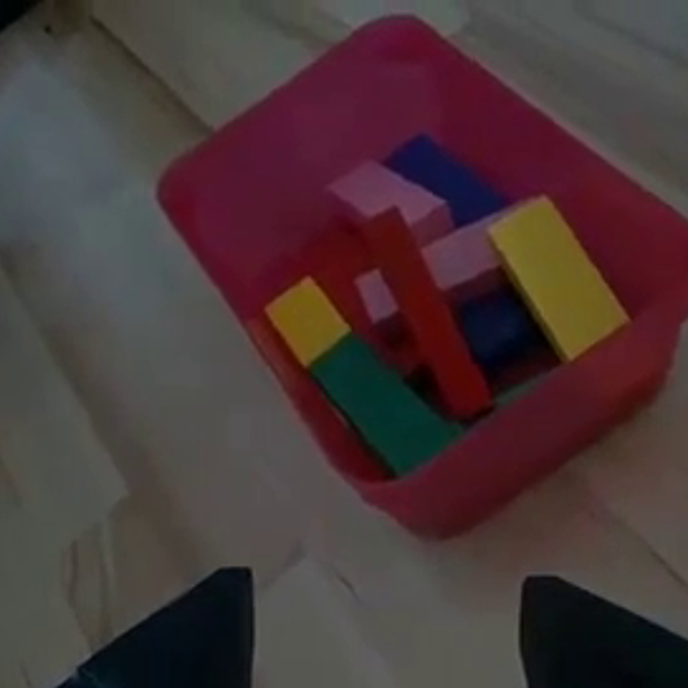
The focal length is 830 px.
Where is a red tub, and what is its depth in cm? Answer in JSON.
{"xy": [393, 87], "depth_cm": 34.7}
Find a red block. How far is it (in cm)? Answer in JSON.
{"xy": [426, 312], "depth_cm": 28.4}
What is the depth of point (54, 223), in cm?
46.0
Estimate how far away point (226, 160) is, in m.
0.340
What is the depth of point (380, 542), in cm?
30.3
